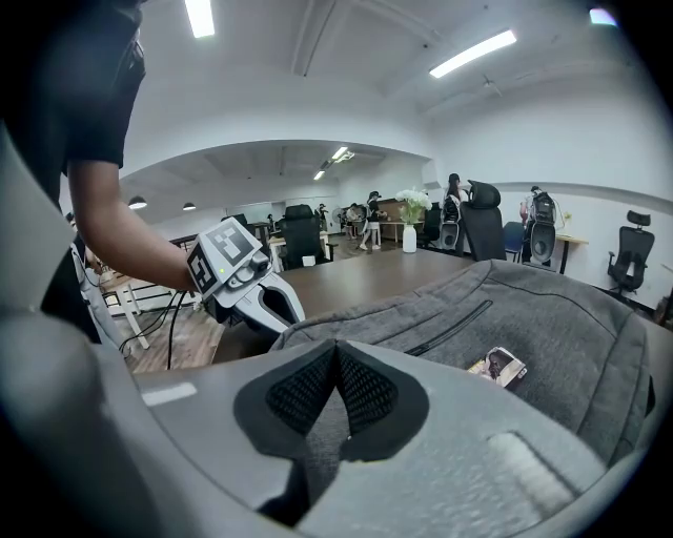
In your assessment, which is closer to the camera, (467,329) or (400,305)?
(467,329)

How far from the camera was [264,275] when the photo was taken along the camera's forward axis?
23.1 centimetres

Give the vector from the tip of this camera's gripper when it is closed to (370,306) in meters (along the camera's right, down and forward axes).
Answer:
(0.058, 0.012, 0.123)

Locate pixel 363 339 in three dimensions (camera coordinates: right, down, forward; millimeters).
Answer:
(33, 96, 186)

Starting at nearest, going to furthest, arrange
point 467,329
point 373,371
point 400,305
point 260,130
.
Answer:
point 373,371 → point 467,329 → point 400,305 → point 260,130

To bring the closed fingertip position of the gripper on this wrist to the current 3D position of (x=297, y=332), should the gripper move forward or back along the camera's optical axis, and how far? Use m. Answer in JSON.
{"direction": "forward", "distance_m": 0.064}

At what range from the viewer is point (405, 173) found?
3692 millimetres

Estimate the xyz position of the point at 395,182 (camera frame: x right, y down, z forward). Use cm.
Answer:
(168.8, -230.2, 408.9)

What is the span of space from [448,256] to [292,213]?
1.682 meters

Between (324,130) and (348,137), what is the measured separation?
39.3 centimetres

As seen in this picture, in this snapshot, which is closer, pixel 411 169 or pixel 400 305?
pixel 400 305

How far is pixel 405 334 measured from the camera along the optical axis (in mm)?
182

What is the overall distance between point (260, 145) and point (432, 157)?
332.6 centimetres

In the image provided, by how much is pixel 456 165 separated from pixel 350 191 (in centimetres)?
322.1

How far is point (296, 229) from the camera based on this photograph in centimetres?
182.1

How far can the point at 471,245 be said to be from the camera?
707 millimetres

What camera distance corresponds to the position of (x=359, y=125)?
2.090 meters

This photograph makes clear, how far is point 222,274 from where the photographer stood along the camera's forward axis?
156mm

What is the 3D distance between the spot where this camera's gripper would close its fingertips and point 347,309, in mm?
120

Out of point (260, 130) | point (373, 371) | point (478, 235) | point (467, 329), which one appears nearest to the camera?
point (373, 371)

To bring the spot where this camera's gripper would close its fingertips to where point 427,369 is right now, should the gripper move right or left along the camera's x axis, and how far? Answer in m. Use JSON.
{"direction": "right", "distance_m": 0.048}

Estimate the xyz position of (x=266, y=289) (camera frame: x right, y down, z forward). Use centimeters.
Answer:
(-10.3, 3.9, 22.1)

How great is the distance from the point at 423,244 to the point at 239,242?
4033 millimetres

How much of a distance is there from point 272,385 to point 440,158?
4.154 meters

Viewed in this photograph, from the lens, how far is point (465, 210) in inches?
27.64

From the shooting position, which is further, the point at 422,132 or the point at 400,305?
the point at 422,132

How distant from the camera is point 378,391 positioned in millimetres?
61
